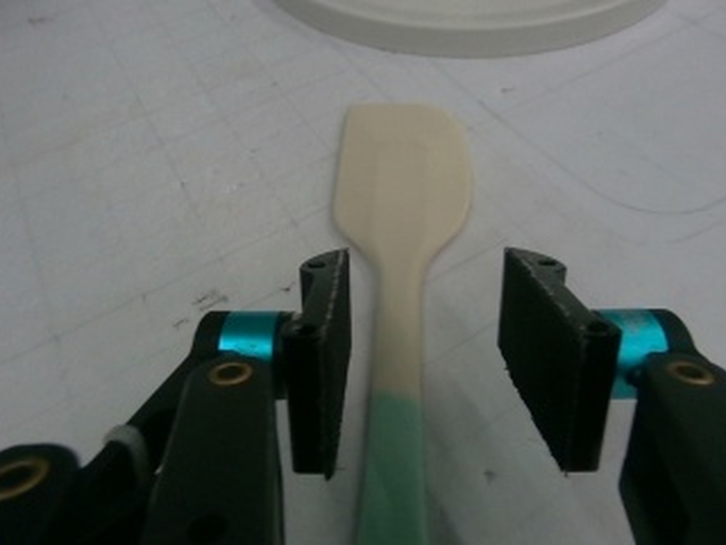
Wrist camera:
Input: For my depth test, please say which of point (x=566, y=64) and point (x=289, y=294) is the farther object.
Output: point (x=566, y=64)
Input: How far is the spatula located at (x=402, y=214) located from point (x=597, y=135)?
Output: 7.3 centimeters
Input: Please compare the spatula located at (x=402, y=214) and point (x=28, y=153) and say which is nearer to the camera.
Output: the spatula located at (x=402, y=214)
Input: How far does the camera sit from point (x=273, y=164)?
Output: 16.3 centimeters
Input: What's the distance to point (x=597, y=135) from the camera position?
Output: 16.1 centimeters
